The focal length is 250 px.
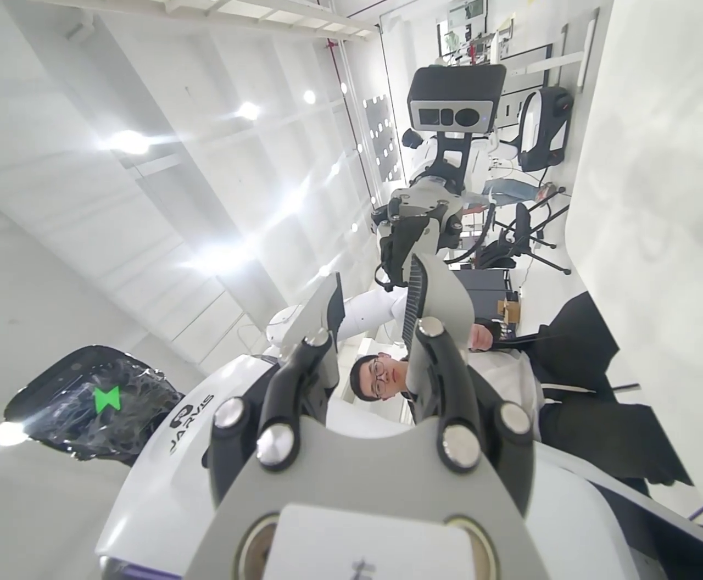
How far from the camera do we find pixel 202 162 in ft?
11.332

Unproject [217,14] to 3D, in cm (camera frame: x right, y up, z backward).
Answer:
(-233.3, 386.3, -367.0)

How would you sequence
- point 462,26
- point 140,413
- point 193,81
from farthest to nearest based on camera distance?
point 462,26, point 193,81, point 140,413

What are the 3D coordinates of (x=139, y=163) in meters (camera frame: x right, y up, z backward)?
(-2.901, 1.337, -3.046)

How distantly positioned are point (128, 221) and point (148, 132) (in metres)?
1.185

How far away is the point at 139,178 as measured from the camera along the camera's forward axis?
9.727ft

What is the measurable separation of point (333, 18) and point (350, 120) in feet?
5.994

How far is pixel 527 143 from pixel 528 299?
2308 mm

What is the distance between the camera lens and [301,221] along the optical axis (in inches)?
194.26

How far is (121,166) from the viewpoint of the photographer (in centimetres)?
286.3

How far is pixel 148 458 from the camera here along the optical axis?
317 mm

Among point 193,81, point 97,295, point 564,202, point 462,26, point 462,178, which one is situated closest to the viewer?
point 462,178

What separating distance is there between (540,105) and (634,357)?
8.939 ft

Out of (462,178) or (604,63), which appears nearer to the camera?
(462,178)

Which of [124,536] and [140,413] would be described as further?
[140,413]

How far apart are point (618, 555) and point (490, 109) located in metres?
0.409

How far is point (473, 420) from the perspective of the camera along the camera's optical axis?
6.3 cm

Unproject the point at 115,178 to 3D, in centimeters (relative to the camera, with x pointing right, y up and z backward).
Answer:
(-296.5, 106.5, -281.3)

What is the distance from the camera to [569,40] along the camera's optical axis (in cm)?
214.1

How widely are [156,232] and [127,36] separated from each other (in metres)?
2.287

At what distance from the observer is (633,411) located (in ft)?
1.893

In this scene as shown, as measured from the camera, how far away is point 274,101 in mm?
4490

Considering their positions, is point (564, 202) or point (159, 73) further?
point (159, 73)
